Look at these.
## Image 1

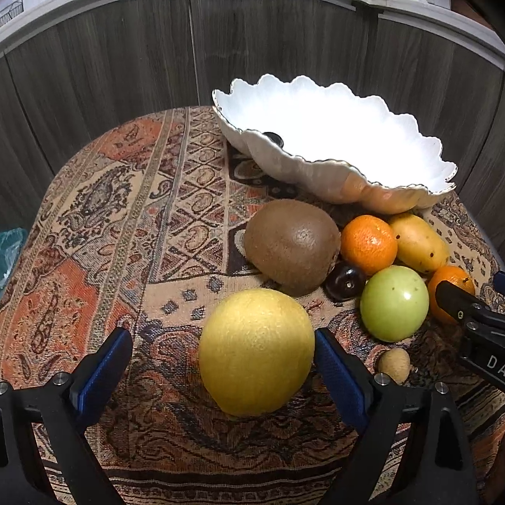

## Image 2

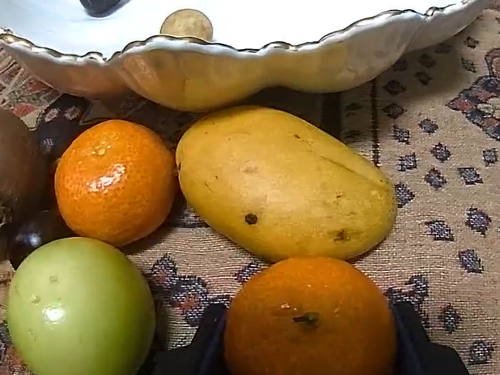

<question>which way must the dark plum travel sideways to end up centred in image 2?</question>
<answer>right</answer>
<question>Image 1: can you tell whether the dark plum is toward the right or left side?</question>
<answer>right</answer>
